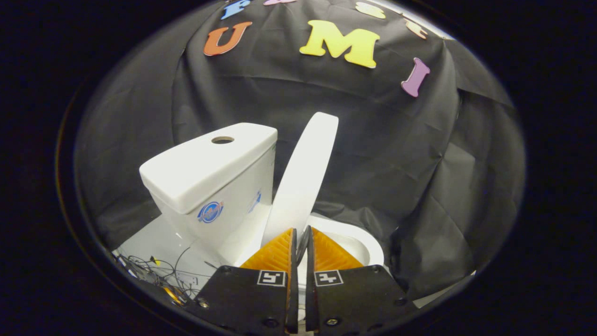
Prompt: What's the straight distance from point <346, 123> over to point <357, 80>, in mm? Format: JSON
Response: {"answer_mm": 311}

Prompt: Please verify whether the lens is less than 700 mm from point <346, 211>. Format: JSON
Response: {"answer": false}

Prompt: Next: point <345, 241> or point <189, 159>, which is closer to the camera? Format: JSON
Response: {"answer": "point <189, 159>"}

